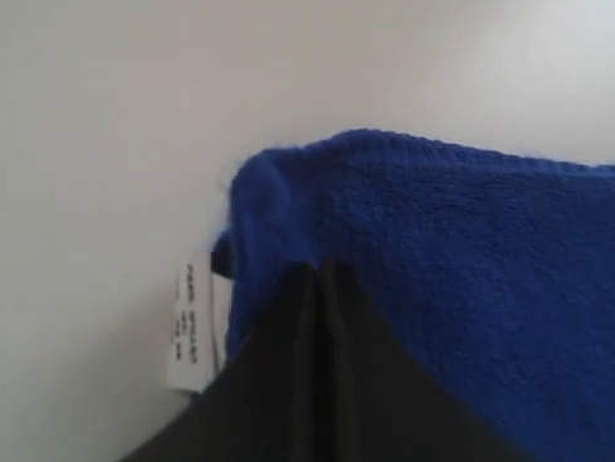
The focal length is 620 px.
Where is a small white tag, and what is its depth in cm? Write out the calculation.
Position in the image: (191, 360)
Opposite edges: (190, 391), (198, 259)
Size in the image = sqrt((198 - 190)^2 + (391 - 259)^2) = 132 px
Real size: about 2.8 cm
Depth = focal length * real size / size in the image = 620 * 2.8 / 132 = 13.2 cm
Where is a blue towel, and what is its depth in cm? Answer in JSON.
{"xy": [549, 288], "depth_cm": 14.9}
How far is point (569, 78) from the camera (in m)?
0.198
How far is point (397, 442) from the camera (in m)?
0.064
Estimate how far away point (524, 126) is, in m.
0.186
